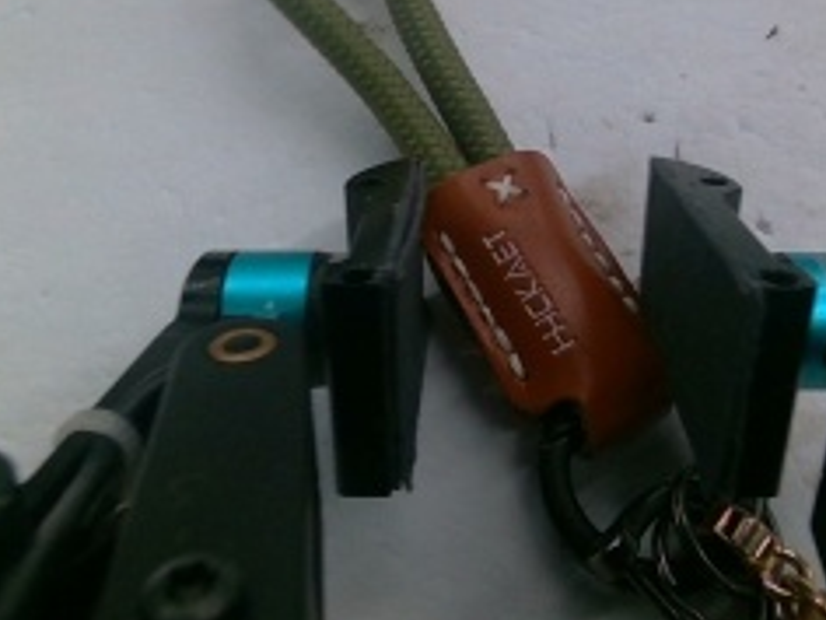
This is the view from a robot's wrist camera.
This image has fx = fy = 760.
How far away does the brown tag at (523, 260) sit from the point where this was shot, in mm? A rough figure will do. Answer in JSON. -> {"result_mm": 88}
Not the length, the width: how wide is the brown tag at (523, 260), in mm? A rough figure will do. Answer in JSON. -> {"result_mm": 19}
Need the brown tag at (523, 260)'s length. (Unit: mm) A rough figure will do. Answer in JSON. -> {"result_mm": 36}
